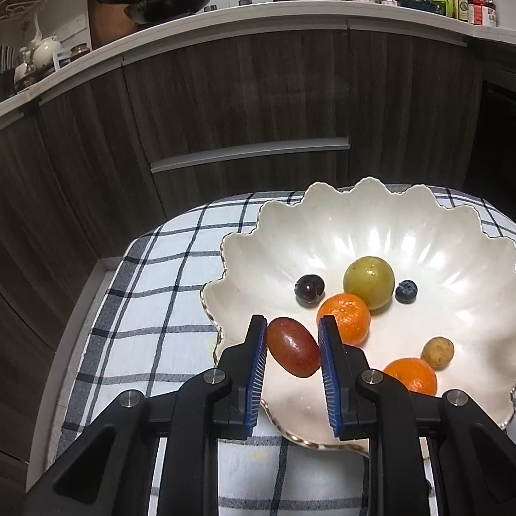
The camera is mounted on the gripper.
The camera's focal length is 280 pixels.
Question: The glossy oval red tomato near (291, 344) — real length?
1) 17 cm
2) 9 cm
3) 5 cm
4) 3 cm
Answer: 4)

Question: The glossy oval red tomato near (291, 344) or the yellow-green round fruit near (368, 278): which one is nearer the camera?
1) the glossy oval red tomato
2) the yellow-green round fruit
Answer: 1)

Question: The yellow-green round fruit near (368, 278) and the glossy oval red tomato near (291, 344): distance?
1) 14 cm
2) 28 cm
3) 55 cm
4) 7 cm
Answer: 1)

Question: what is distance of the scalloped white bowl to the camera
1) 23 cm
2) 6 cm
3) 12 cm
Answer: 1)

